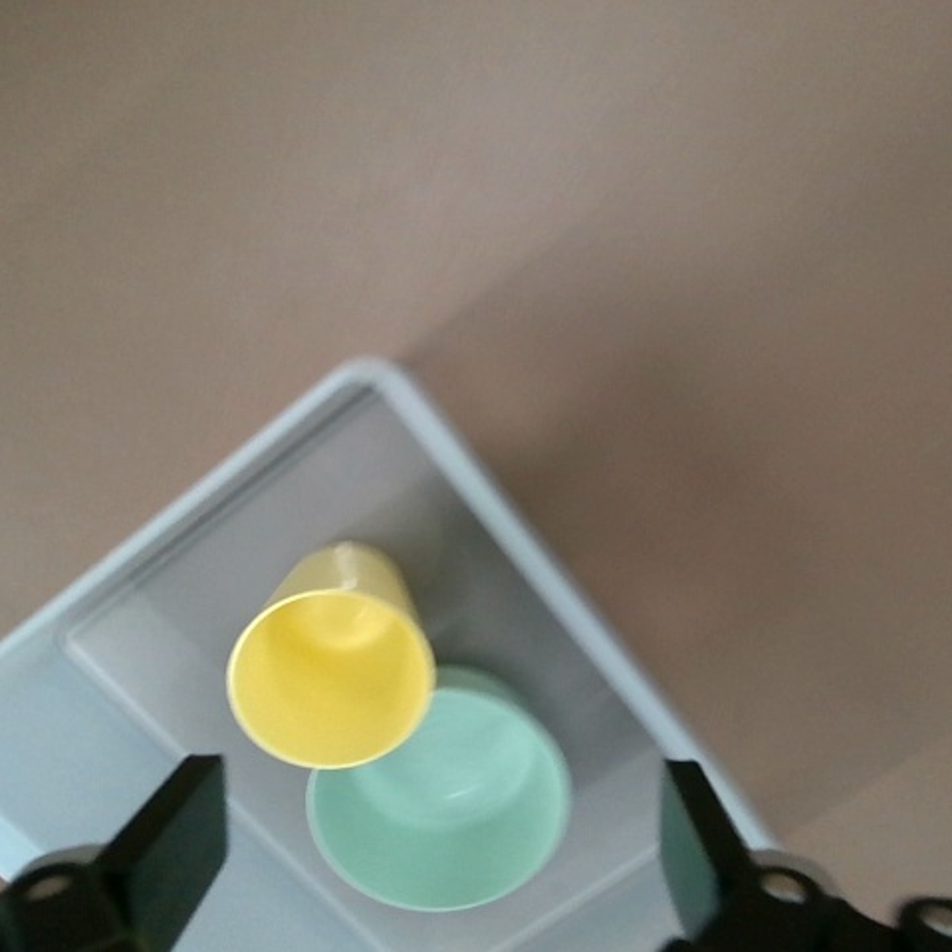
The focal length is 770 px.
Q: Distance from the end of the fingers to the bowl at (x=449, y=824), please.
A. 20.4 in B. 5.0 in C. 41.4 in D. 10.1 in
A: D. 10.1 in
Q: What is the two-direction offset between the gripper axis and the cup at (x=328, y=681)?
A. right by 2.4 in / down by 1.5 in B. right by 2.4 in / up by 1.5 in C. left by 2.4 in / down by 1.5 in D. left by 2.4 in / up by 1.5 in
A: C. left by 2.4 in / down by 1.5 in
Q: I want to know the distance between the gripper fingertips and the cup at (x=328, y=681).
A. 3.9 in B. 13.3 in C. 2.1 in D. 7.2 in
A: D. 7.2 in
